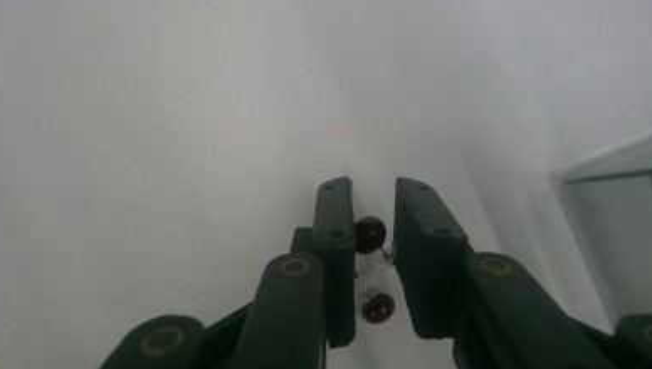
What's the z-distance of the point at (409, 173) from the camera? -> 12.6 centimeters.
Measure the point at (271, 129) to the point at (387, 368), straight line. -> 9.0 centimeters.
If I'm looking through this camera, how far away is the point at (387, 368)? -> 12.2 centimeters.
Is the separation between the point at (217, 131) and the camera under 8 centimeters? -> No.
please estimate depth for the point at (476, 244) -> 12.6 centimeters.
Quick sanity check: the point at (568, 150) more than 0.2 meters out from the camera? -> No.
